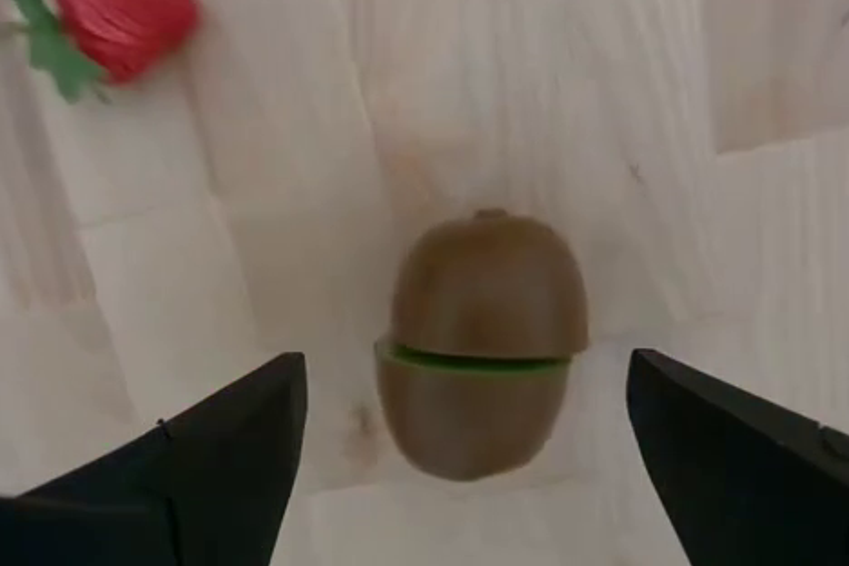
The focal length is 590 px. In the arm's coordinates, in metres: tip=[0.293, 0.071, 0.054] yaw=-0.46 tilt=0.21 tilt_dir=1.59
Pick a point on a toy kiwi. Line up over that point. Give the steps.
Toy kiwi: at (479, 367)
Going straight down, the gripper lands at: (465, 335)
Offset right in the picture ≈ 0.004 m
Offset up in the picture ≈ -0.008 m
Picture right, in the arm's axes = (cos(yaw), sin(yaw)) = (cos(-0.46), sin(-0.46)) = (0.896, -0.444)
Picture up, in the arm's axes = (-sin(yaw), cos(yaw)) = (0.444, 0.896)
Move = offset right × picture right + offset up × picture up = 0.004 × (0.896, -0.444) + (-0.008) × (0.444, 0.896) = (0.000, -0.009) m
Target = tip + move = (0.293, 0.071) + (0.000, -0.009) = (0.293, 0.062) m
Length of the move = √(0.000² + (-0.009)²) = 0.009 m
Lined up before the move (within 0.02 m)? 0.009 < 0.02, so yes
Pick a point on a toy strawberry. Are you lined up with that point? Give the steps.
Toy strawberry: at (107, 17)
Going straight down, the gripper lands at: (465, 335)
Offset right in the picture ≈ -0.085 m
Offset up in the picture ≈ 0.073 m
Picture right, in the arm's axes = (cos(yaw), sin(yaw)) = (cos(-0.46), sin(-0.46)) = (0.896, -0.444)
Picture up, in the arm's axes = (-sin(yaw), cos(yaw)) = (0.444, 0.896)
Move = offset right × picture right + offset up × picture up = -0.085 × (0.896, -0.444) + 0.073 × (0.444, 0.896) = (-0.044, 0.103) m
Target = tip + move = (0.293, 0.071) + (-0.044, 0.103) = (0.249, 0.174) m
Length of the move = √((-0.044)² + 0.103²) = 0.112 m
Lined up (within 0.02 m)? 0.112 ≥ 0.02, so no
